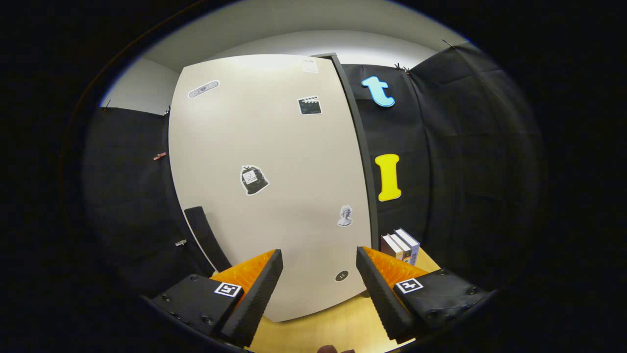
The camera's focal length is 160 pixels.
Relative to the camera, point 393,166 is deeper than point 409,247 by 37.3 cm.
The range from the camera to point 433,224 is 76.9 cm.
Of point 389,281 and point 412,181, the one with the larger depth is point 412,181.
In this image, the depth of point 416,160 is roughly 77.8 cm.
